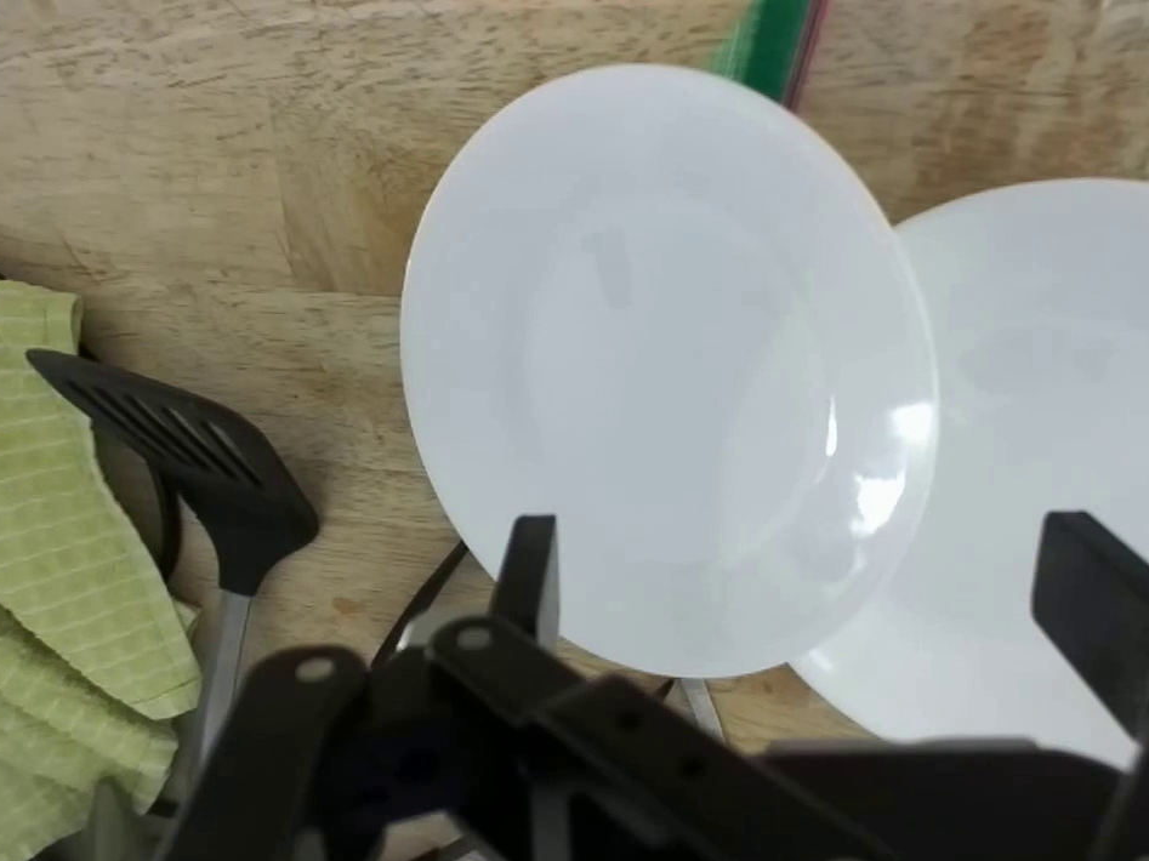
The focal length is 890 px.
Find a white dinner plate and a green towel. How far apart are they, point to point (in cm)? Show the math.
White dinner plate: pixel (670, 380), depth ≈ 25.9 cm
Green towel: pixel (23, 674), depth ≈ 34.7 cm
Offset across the image ≈ 27.0 cm
Depth offset = 34.7 - 25.9 = 8.8 cm
Total distance = sqrt(offset across the image^2 + depth offset^2) = sqrt(27.0^2 + 8.8^2) = 28.4 cm
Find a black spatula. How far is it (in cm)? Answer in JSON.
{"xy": [202, 444], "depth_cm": 29.7}
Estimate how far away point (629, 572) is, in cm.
27.6
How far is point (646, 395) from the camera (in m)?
0.264
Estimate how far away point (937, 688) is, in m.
0.265
